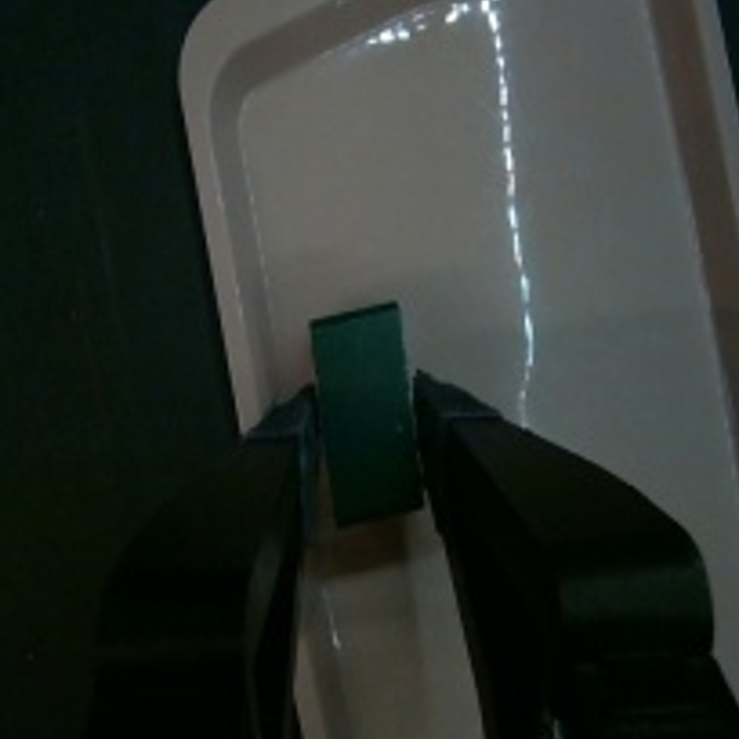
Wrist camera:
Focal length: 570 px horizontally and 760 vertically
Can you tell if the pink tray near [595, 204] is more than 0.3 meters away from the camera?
No
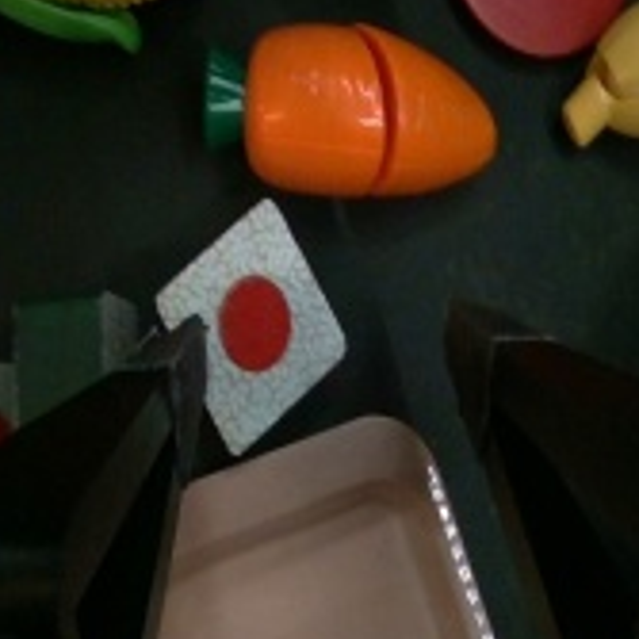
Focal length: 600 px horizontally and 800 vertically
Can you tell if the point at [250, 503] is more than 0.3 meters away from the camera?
No
